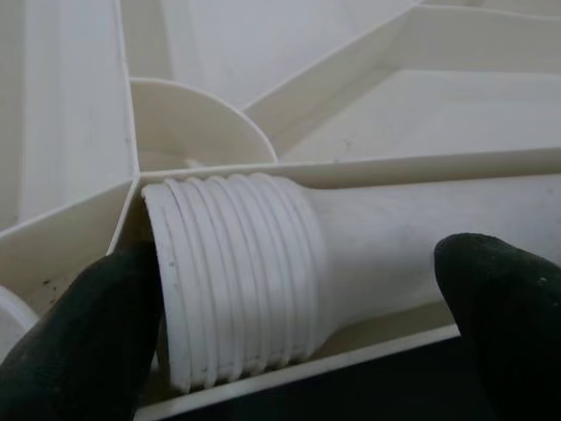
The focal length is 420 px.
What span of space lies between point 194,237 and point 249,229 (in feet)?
0.04

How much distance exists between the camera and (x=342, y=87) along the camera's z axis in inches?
6.75

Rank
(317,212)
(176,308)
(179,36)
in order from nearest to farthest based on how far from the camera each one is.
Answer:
(176,308) → (317,212) → (179,36)

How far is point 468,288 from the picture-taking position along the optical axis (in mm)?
86

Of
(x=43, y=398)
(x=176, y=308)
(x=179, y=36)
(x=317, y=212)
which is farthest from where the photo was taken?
(x=179, y=36)

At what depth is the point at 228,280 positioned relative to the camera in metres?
0.08

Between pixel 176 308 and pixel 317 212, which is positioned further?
pixel 317 212

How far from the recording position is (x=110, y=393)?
68 mm

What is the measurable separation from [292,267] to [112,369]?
0.125ft

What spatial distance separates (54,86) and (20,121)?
17mm

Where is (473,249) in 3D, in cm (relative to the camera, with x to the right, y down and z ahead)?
(4.0, 0.8, 8.9)

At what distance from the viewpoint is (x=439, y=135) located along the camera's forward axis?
0.576ft

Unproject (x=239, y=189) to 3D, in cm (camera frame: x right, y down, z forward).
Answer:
(-0.9, -0.5, 9.6)

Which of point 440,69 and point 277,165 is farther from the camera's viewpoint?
point 440,69

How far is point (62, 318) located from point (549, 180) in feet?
0.48

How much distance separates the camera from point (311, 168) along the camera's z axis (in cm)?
11.8

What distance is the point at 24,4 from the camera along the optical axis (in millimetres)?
157

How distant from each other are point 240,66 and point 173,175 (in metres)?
0.08

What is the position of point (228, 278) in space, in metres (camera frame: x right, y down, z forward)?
(-0.010, 0.013, 0.083)

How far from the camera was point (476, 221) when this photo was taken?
0.12m

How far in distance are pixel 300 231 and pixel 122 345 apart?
0.133 ft

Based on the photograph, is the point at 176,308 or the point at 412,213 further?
the point at 412,213

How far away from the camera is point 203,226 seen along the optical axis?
0.09m
